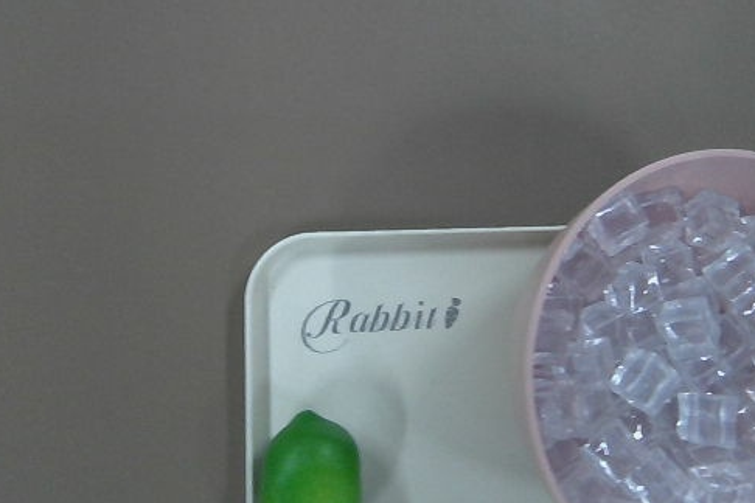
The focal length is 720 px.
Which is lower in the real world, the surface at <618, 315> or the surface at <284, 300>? surface at <284, 300>
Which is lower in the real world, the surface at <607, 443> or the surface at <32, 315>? surface at <32, 315>
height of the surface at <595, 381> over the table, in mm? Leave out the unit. 62
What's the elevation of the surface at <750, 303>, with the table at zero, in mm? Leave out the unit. 60
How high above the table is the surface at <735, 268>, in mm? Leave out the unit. 61
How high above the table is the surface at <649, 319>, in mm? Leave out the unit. 53
